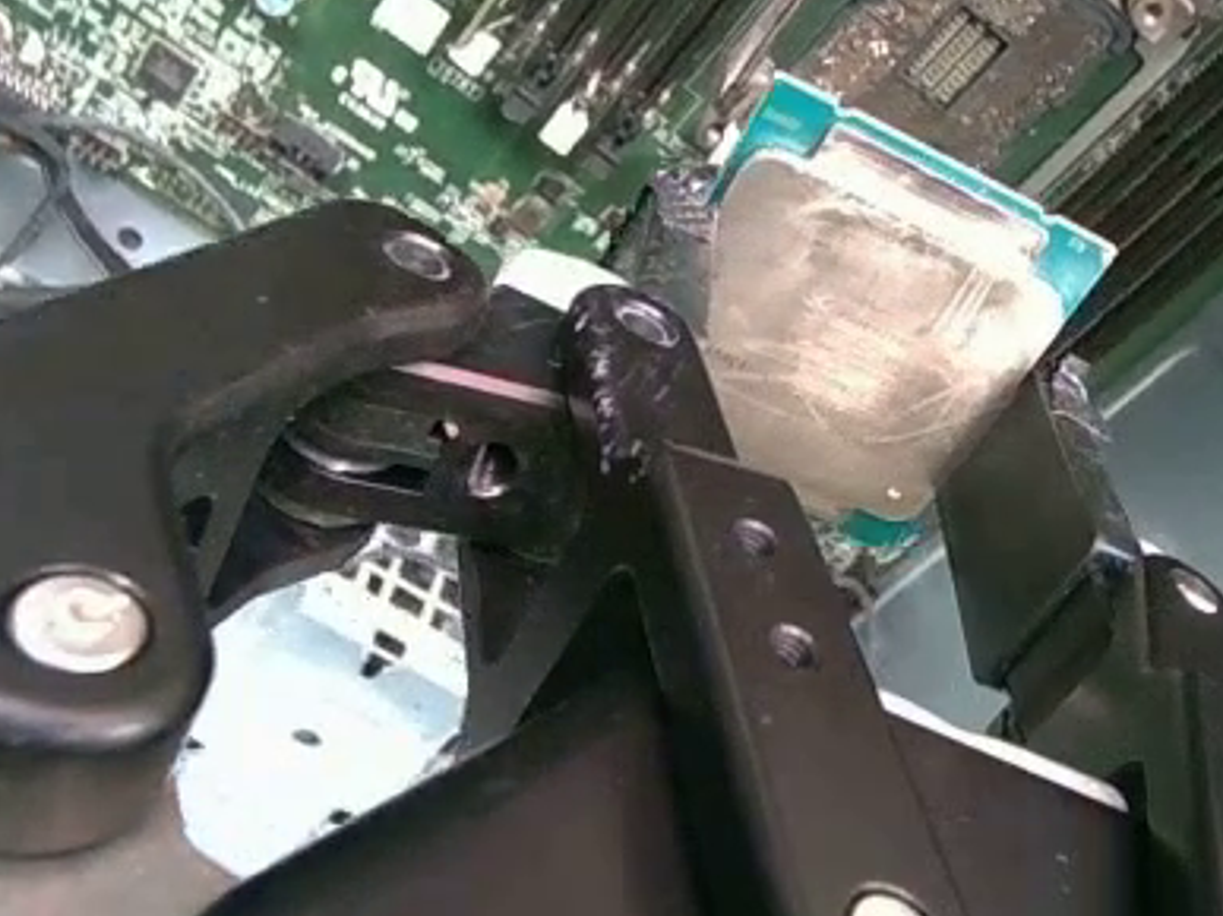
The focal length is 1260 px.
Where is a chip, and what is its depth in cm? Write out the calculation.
Pixel: (870, 342)
Opposite edges: (708, 238), (1004, 400)
Size in pixels = √((1004 − 708)² + (400 − 238)²) = 337 px
Actual size ≈ 4.1 cm
Distance = focal length × actual size / size in pixels = 1260 × 4.1 / 337 = 15.3 cm
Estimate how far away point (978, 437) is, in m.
0.15
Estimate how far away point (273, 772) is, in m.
0.28
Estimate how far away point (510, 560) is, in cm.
11.0
